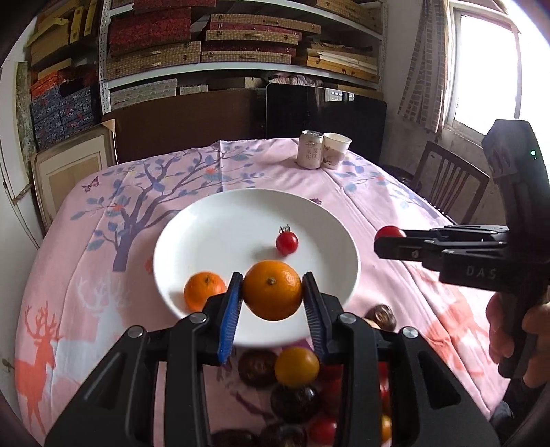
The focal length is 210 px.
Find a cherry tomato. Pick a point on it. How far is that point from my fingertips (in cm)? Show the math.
Where the fingertips would meet: at (271, 281), depth ≈ 13.1 cm
Cherry tomato: at (286, 242), depth ≈ 27.0 cm
Ahead = object depth - fingertip depth = 27.0 - 13.1 = 13.9 cm
Right of the fingertips ≈ 1.9 cm
Down from the fingertips ≈ -1.4 cm
Distance = √(ahead² + right² + down²) = √(13.9² + 1.9² + (-1.4)²) = 14.1 cm
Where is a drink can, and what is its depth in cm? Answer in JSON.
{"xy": [310, 150], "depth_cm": 48.8}
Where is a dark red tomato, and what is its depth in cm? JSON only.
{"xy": [390, 231], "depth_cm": 15.4}
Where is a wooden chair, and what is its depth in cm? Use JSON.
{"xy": [447, 182], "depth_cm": 68.3}
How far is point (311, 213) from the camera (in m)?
0.328
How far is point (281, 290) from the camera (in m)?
0.103
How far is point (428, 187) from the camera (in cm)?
77.6
